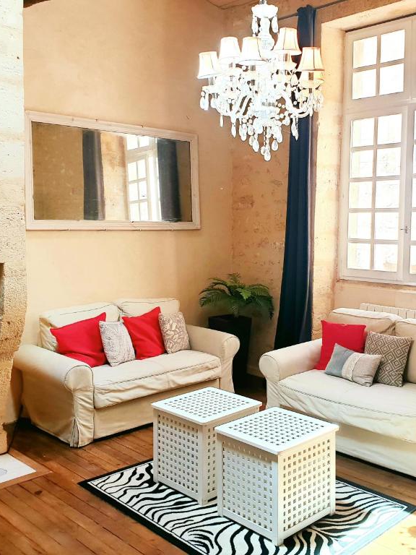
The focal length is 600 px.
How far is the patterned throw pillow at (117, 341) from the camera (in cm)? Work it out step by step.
Endpoints: (106, 321), (118, 364)
Physical size ~ 33.5 cm
Apparent size = sqrt((118 - 106)**2 + (364 - 321)**2) = 45 px
Distance = focal length * physical size / apparent size = 600 * 33.5 / 45 = 446.7 cm
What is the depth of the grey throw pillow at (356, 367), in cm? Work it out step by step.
Endpoints: (330, 357), (376, 372)
Physical size ~ 32.7 cm
Apparent size = sqrt((376 - 330)**2 + (372 - 357)**2) = 48 px
Distance = focal length * physical size / apparent size = 600 * 32.7 / 48 = 408.8 cm
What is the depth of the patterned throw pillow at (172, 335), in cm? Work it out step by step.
Endpoints: (169, 312), (178, 352)
Physical size ~ 32.1 cm
Apparent size = sqrt((178 - 169)**2 + (352 - 312)**2) = 41 px
Distance = focal length * physical size / apparent size = 600 * 32.1 / 41 = 469.8 cm
